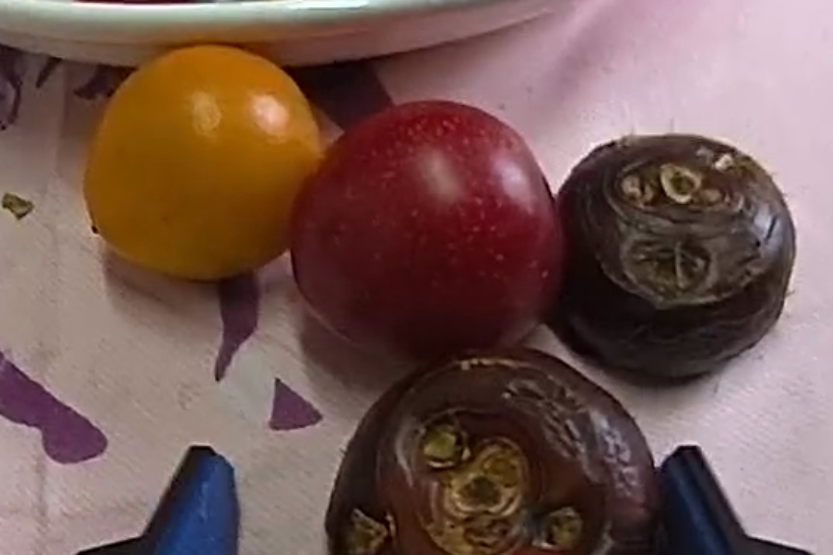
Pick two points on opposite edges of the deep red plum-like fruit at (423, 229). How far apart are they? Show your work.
Physical size: about 3.8 cm
Edges: (288, 250), (558, 209)
Size in pixels = sqrt((558 - 288)^2 + (250 - 209)^2) = 273 px
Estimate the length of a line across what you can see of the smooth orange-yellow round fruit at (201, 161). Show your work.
Physical size: about 3.7 cm
Edges: (155, 274), (248, 51)
Size in pixels = sqrt((248 - 155)^2 + (274 - 51)^2) = 242 px
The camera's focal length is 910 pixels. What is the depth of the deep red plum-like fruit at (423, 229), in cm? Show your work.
Distance from the camera = focal length * physical size / size in pixels = 910 * 3.8 / 273 = 12.7 cm
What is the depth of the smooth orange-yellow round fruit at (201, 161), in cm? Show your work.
Distance from the camera = focal length * physical size / size in pixels = 910 * 3.7 / 242 = 13.9 cm
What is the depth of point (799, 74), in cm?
18.3
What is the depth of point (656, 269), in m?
0.13
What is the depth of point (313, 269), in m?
0.12
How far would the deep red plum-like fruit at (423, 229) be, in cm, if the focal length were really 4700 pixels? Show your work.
Distance from the camera = focal length * physical size / size in pixels = 4700 * 3.8 / 273 = 65.4 cm
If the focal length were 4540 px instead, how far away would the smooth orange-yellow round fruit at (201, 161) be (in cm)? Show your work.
Distance from the camera = focal length * physical size / size in pixels = 4540 * 3.7 / 242 = 69.4 cm
